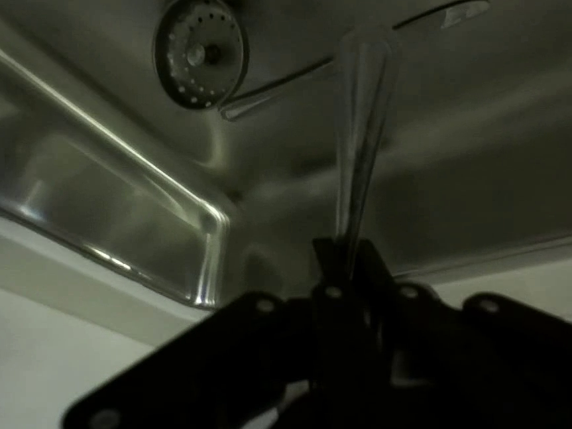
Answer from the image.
Which is closer to where the photo was taken from, point <367, 249> or point <460, 8>?
point <367, 249>
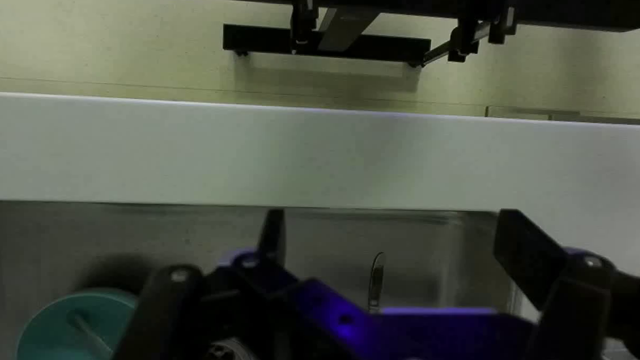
Which is closer to where the photo was taken from, point <68, 160> or point <64, 306>?
point <68, 160>
